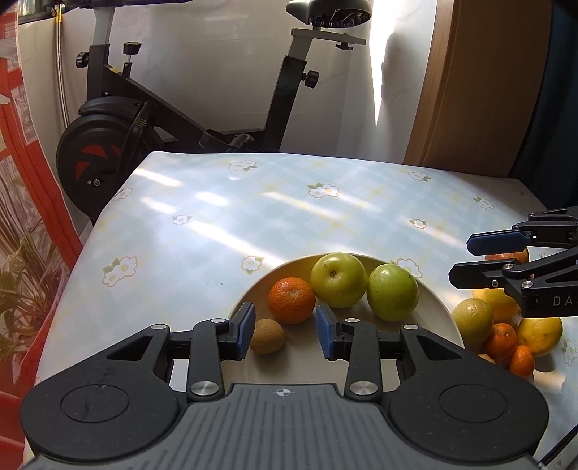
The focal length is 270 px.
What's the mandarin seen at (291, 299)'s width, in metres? 0.037 m
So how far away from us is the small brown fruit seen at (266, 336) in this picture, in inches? 7.4 in
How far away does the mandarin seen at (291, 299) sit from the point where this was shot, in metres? 0.203 m
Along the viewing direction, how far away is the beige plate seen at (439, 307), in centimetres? 21.0 cm
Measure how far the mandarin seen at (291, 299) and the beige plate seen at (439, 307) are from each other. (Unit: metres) 0.135 m
